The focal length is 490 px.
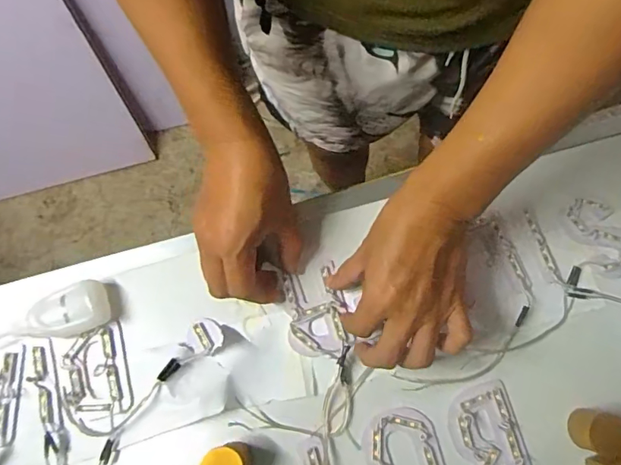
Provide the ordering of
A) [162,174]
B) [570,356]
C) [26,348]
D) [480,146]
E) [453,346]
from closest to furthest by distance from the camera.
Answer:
[480,146]
[453,346]
[570,356]
[26,348]
[162,174]

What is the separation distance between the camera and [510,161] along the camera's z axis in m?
0.319

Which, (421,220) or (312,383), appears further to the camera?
(312,383)

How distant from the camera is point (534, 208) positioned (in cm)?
44.7

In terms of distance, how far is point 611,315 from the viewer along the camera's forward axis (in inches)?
16.37

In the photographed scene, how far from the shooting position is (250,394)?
1.404 feet

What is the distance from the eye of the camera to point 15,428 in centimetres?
44.2

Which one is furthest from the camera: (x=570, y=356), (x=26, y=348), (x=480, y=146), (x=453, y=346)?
(x=26, y=348)

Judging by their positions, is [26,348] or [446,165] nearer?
[446,165]

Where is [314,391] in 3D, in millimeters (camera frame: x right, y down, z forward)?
(5, 140, 425)

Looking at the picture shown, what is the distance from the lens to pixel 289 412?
42.2 centimetres

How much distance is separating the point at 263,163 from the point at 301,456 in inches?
9.75

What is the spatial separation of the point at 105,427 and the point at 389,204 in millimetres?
305

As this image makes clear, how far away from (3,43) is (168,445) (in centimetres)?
123.6

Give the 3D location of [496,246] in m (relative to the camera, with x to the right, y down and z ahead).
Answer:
(0.177, 0.013, 0.444)

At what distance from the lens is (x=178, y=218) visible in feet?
4.311

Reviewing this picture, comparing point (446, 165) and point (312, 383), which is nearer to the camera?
point (446, 165)

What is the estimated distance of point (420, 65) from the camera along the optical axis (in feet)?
1.572

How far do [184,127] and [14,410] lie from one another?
1.027 m

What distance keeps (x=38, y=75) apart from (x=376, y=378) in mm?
1353

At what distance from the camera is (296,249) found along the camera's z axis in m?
0.437

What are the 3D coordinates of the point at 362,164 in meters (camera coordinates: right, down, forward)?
(0.108, -0.134, 0.971)
